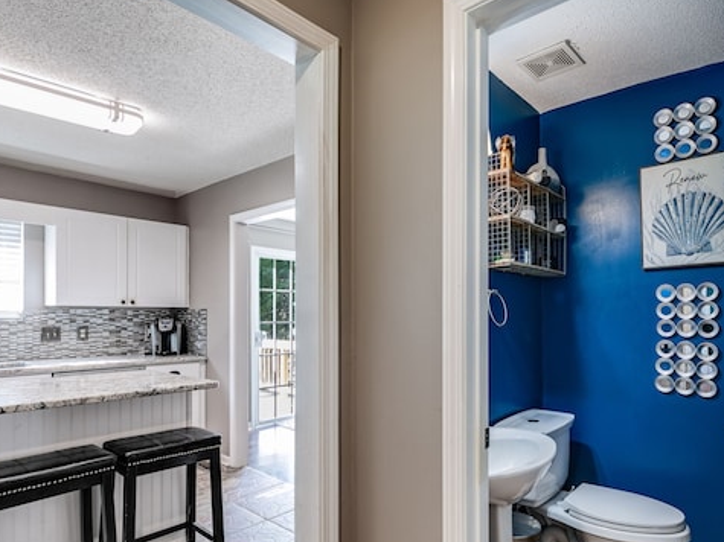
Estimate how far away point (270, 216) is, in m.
3.573
